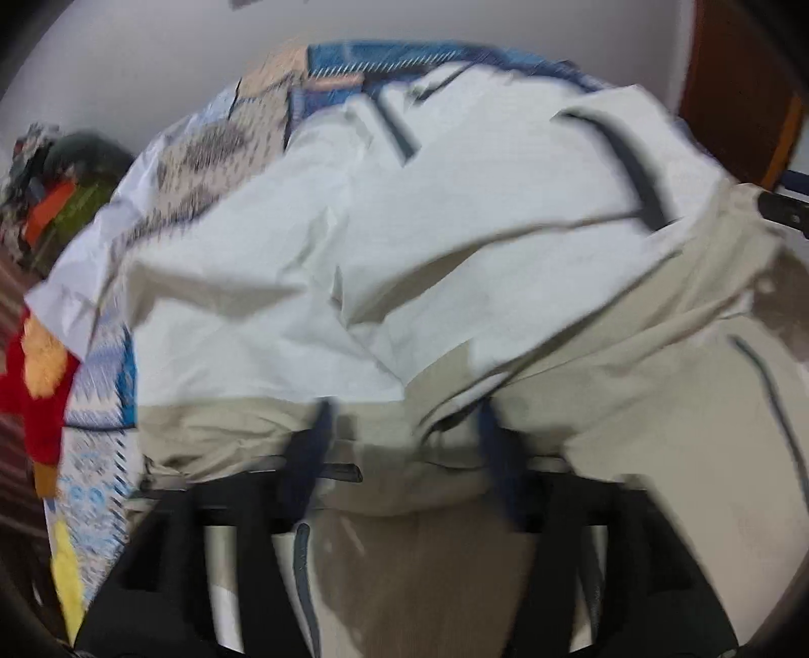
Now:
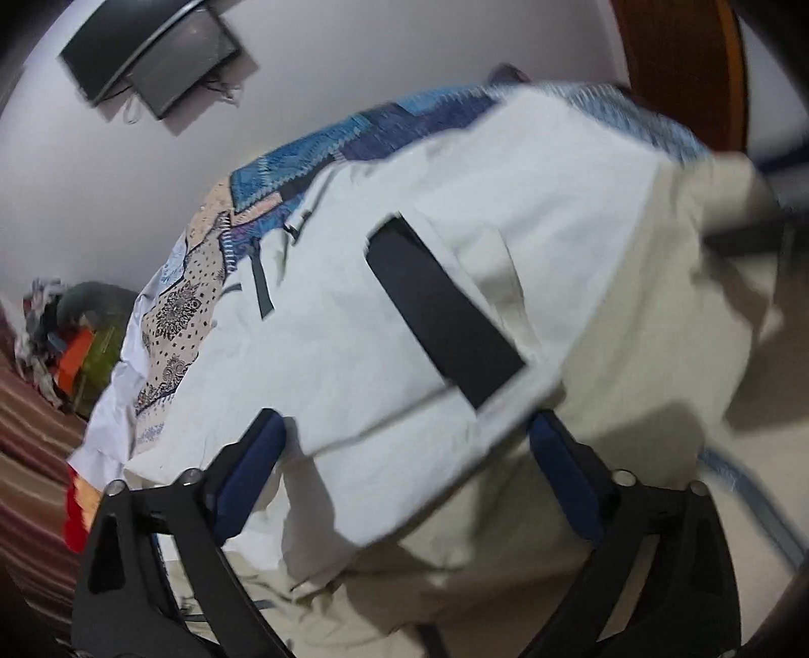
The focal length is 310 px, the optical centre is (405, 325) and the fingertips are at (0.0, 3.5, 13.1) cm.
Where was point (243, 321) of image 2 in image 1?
[355, 143]
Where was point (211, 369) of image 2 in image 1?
[294, 176]
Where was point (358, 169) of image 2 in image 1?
[500, 74]
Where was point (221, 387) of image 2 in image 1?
[317, 188]
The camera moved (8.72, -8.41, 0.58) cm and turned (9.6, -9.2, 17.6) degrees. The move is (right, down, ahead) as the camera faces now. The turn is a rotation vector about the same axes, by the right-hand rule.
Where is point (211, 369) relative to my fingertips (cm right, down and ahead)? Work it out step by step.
Same point in image 1: (294, 176)
Lens distortion: too large to triangulate
Estimated depth ≈ 21.2 cm
Right of the camera ≈ -15.5 cm
Down from the camera ≈ 3.6 cm
From the fingertips = (right, down, depth) − fingertips = (-15.5, 3.6, 21.2) − (0.0, 3.5, 13.1) = (-15.5, 0.1, 8.1) cm
Would closing now pinch that exact spot? no
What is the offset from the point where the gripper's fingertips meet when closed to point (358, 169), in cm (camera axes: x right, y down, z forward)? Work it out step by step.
Same point in image 1: (500, 74)
Lens distortion: large, but it mostly cancels out here
With the camera's turn undone = (500, 74) rotated by (-9.6, 9.2, -17.6) degrees = (473, 120)
Parallax in x = 473 − 358 = 115 px
Pixels from centre = 473 − 405 = 68 px
Depth = (focal length × move right − pixels from centre × move ahead) / parallax = (310 × 8.72 − 68 × 0.58) / 115 = (2703.2 − 39.44) / 115 = 2663.76 / 115 = 23.2 cm
Right of the camera ≈ -3.9 cm
Down from the camera ≈ -12.9 cm
From the fingertips = (right, down, depth) − fingertips = (-3.9, -12.9, 23.2) − (0.0, 3.5, 13.1) = (-3.9, -16.4, 10.1) cm
Would closing now pinch that exact spot? no
